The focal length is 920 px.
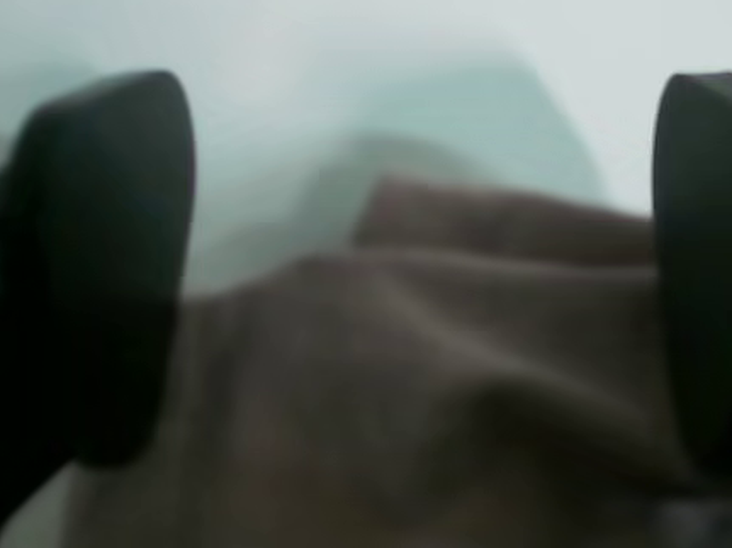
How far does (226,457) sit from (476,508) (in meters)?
0.028

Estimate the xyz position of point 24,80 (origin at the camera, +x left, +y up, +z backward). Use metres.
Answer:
(0.050, 0.029, -0.139)

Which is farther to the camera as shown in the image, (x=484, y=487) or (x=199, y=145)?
(x=199, y=145)

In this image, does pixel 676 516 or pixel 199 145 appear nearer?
pixel 676 516

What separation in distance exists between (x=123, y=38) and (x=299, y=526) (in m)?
0.078

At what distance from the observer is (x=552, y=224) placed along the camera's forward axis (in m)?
0.113

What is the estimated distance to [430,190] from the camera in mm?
126

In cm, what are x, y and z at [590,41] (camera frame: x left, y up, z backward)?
(-3.4, 3.5, -13.3)

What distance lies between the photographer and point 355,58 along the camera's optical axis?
0.135m

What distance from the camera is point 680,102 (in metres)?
0.095

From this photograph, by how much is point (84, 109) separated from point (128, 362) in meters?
0.028

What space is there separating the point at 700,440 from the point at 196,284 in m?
0.070

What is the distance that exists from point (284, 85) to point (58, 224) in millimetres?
58

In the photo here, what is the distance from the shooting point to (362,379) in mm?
105

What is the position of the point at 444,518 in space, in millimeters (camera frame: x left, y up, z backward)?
(-9, -26, -102)

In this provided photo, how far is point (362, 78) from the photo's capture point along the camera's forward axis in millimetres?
135

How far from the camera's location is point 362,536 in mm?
103

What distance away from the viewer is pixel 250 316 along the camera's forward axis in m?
0.112

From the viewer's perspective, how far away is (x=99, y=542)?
0.108 metres

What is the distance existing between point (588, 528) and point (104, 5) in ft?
0.332
